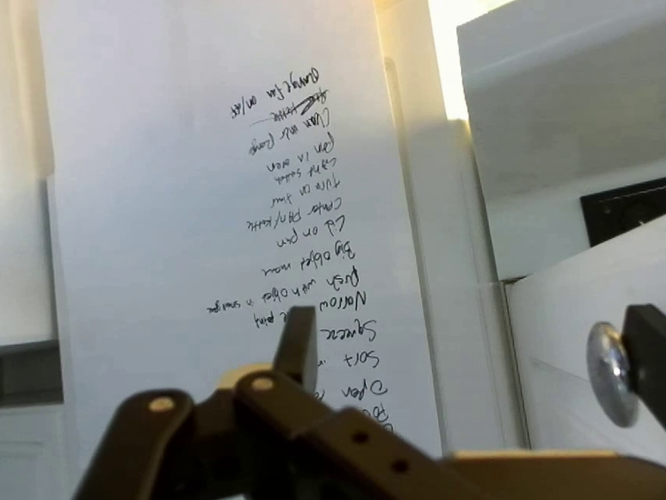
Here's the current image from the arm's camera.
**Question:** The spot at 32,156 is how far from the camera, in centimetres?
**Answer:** 99.5 centimetres

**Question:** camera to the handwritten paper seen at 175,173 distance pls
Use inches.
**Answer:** 29.3 inches

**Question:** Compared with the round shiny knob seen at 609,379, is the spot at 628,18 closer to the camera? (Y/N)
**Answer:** N

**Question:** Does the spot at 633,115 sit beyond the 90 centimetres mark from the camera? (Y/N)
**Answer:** N

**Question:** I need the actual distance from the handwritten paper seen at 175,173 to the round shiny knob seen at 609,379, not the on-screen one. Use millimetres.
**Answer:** 661 millimetres

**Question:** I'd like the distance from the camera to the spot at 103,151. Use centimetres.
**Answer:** 84.5 centimetres

